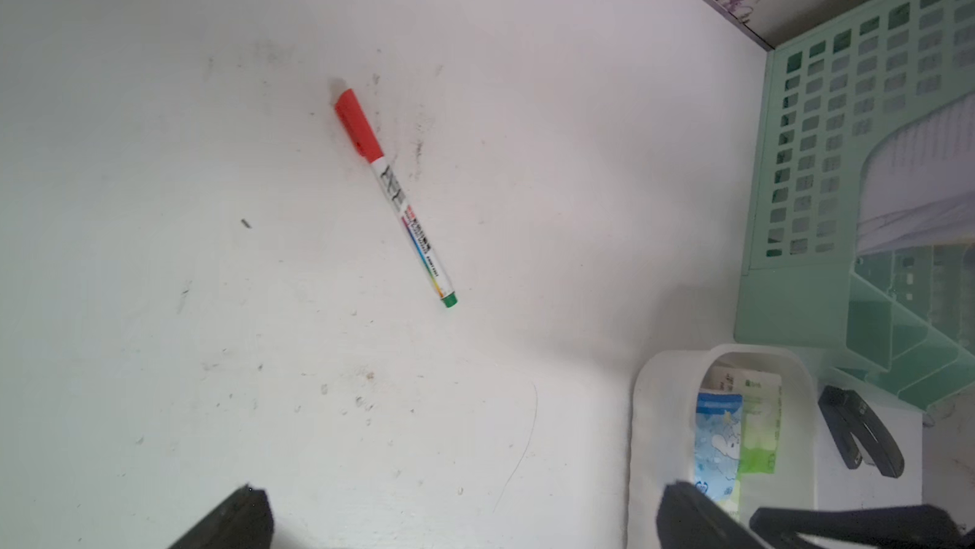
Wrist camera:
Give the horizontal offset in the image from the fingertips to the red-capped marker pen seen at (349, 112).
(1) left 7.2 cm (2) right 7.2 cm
1
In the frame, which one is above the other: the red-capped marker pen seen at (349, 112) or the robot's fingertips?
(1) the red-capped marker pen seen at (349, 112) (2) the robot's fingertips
1
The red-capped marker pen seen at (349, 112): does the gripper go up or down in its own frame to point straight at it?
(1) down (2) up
2
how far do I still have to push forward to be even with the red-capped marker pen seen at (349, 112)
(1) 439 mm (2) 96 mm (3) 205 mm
3
